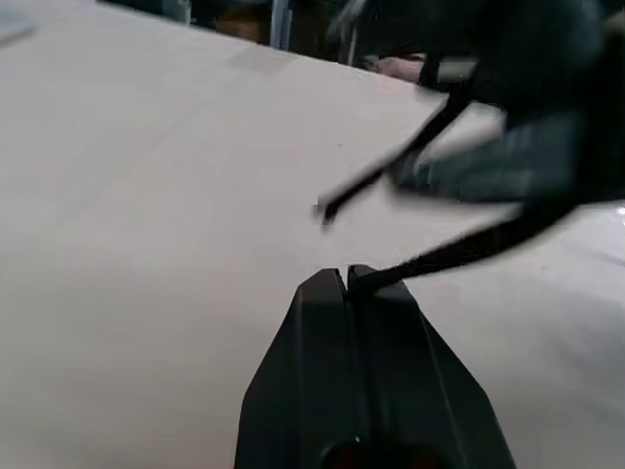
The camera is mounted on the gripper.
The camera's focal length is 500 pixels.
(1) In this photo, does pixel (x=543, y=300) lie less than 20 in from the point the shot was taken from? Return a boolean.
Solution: true
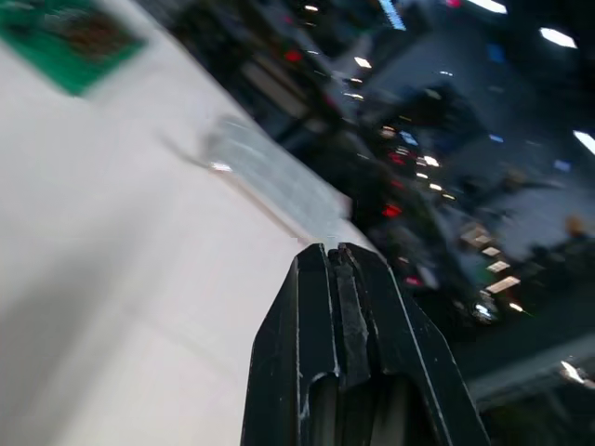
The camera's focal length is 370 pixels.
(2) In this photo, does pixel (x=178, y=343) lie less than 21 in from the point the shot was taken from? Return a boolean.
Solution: true
